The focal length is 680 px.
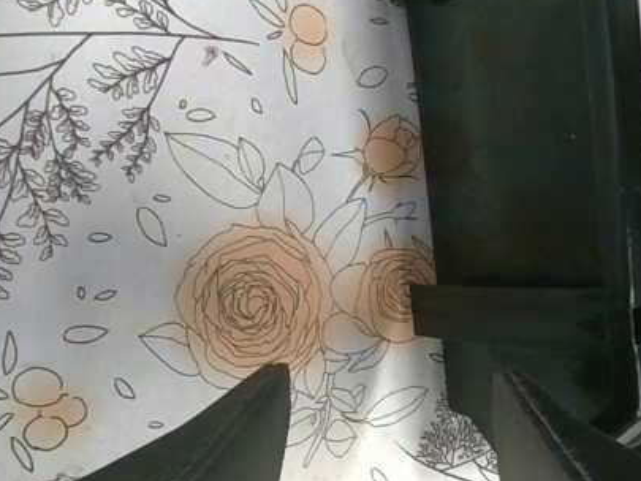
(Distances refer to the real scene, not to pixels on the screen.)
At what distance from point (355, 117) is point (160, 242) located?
0.060m

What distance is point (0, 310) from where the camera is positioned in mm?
148

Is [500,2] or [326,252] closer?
[500,2]

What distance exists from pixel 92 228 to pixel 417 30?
9.8cm

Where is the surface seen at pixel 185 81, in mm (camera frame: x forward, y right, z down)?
(166, -30, -36)

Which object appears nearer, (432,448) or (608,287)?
(608,287)

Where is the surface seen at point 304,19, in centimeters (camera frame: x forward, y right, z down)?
(17.9, -0.3, -5.6)

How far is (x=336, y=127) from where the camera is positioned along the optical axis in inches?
7.11

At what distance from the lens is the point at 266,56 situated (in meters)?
0.174

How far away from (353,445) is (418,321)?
0.037 metres

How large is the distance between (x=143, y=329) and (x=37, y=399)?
2.6 centimetres

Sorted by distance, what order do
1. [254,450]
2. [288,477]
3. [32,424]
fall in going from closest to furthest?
[254,450], [32,424], [288,477]

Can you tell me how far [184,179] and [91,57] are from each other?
0.105 ft

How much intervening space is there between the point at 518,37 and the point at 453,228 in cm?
5.2

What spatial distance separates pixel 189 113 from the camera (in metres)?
0.165

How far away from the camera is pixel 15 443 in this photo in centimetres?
14.7

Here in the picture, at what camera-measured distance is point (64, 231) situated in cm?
15.3

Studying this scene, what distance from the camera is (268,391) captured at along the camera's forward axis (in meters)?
0.126

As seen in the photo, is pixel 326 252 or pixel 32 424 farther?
pixel 326 252

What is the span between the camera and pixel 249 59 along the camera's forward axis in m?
0.172

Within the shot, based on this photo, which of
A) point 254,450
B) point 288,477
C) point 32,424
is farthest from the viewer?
point 288,477

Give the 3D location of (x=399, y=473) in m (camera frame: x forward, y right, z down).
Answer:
(0.184, 0.022, 0.065)

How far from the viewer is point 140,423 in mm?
157
